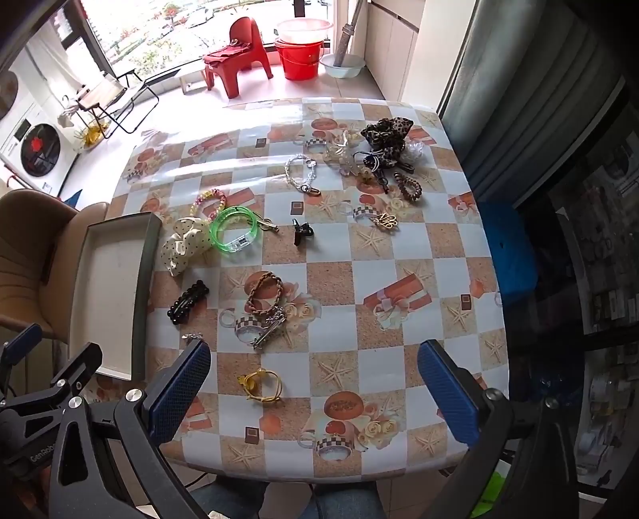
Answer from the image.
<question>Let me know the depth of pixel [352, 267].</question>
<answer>35.6 cm</answer>
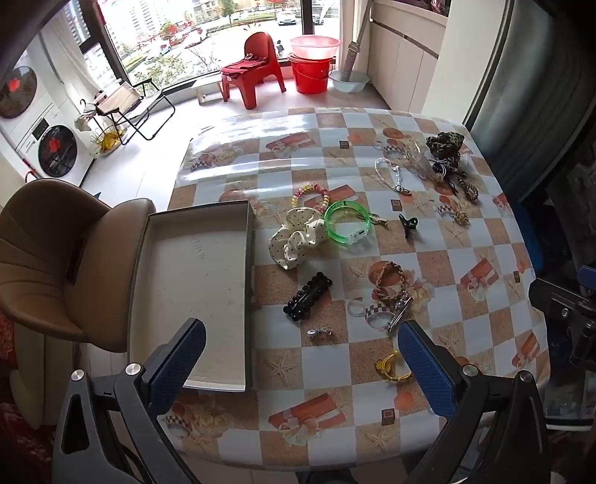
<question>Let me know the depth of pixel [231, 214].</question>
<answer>38.6 cm</answer>
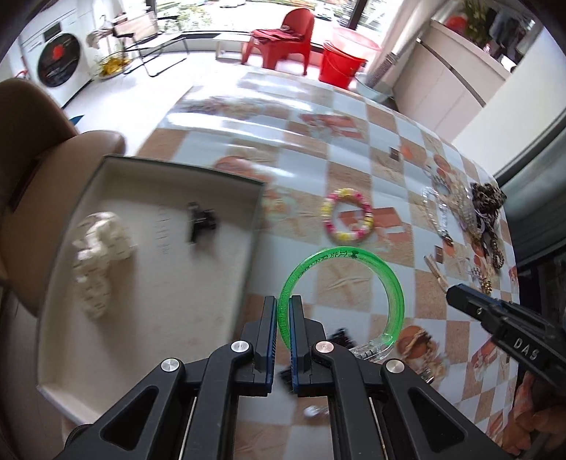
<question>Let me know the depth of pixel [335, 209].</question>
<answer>26.6 cm</answer>
